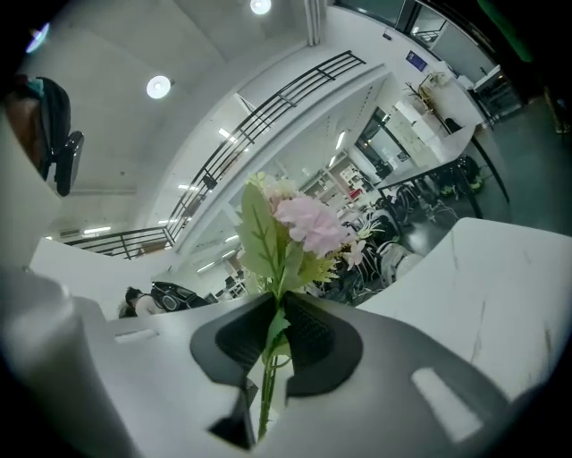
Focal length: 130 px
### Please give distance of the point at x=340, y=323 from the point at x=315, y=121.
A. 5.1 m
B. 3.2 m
B.

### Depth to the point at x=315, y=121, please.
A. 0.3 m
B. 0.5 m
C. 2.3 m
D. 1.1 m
C.

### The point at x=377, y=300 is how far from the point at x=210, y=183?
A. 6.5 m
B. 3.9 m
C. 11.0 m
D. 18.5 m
B.

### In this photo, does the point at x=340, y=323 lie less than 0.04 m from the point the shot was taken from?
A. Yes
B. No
B.

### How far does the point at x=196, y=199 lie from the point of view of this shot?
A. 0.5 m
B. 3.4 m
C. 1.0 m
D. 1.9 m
B.

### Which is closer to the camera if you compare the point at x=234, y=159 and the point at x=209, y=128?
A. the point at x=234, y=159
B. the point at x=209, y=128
A.

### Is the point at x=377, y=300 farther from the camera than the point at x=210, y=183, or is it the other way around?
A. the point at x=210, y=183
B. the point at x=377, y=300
A.

